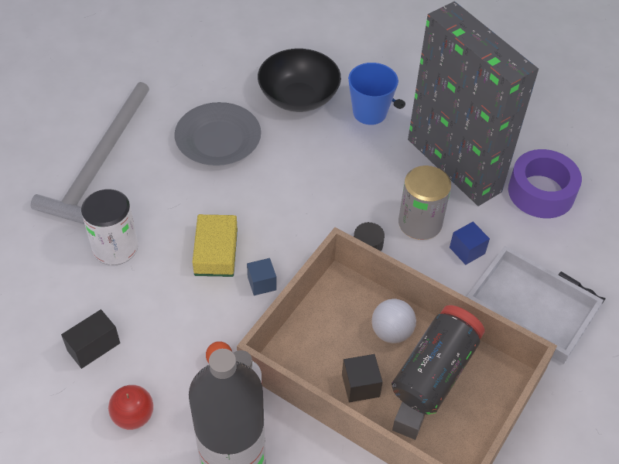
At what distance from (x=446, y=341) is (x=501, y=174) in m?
0.394

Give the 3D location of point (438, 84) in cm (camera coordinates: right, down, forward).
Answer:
(21.0, -24.0, 149.5)

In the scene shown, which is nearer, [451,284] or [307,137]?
[451,284]

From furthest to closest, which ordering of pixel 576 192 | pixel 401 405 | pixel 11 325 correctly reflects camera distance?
pixel 576 192 > pixel 11 325 > pixel 401 405

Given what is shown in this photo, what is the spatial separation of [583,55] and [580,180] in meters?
0.379

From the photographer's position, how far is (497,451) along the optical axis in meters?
1.230

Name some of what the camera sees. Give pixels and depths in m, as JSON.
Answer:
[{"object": "bowl", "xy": [299, 79], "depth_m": 1.740}, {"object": "block", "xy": [408, 421], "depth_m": 1.282}]

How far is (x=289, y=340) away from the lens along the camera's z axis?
55.00 inches

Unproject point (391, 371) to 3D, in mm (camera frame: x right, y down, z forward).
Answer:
(123, 208, 1369)

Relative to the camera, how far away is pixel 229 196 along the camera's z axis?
1.569 meters

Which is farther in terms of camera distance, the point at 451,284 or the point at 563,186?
the point at 563,186

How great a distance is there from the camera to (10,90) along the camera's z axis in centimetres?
171.1

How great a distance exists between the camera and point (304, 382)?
1.274 metres

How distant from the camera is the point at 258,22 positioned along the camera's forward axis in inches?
72.61

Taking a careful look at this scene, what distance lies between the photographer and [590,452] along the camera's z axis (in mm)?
1301

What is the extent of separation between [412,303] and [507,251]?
18.3 centimetres

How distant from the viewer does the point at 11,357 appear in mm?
1372

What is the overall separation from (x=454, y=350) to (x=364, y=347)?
177 mm
